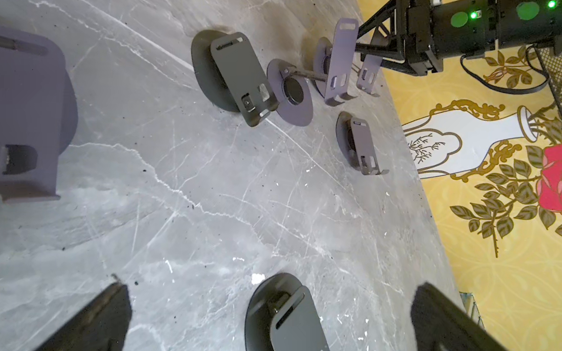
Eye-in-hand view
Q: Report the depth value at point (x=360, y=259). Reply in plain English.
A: Point (x=360, y=259) sits about 39.1 cm away.
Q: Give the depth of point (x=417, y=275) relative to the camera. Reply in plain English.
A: 50.9 cm or so.
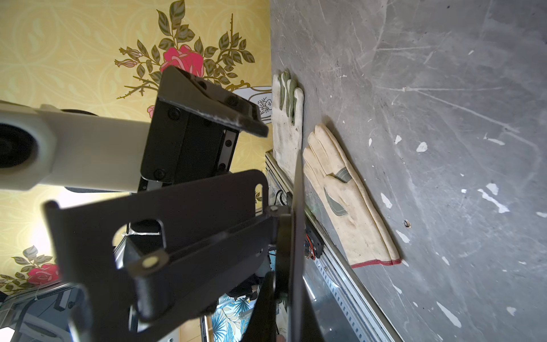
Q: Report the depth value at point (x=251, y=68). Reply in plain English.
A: Point (x=251, y=68) sits about 59.9 cm away.
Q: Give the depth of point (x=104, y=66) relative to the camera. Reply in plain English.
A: 49.8 cm or so.
